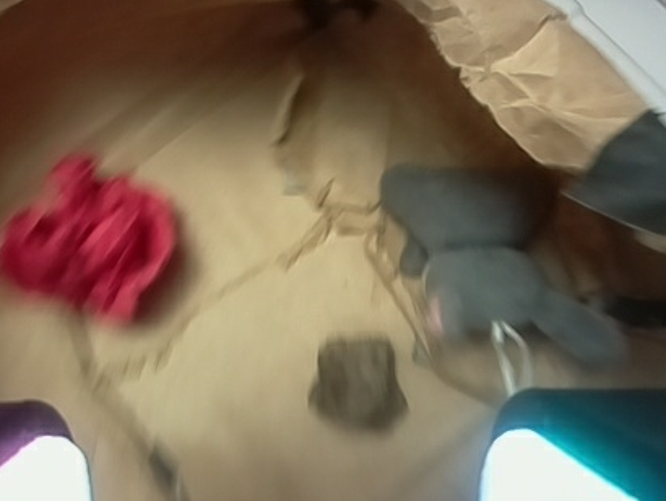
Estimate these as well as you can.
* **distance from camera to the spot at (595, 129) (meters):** 0.11
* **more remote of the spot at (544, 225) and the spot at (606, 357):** spot at (544, 225)
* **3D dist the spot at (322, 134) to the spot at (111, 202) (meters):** 0.08
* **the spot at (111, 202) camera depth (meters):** 0.17
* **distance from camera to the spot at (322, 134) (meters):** 0.20
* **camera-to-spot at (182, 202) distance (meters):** 0.20
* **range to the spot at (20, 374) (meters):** 0.19
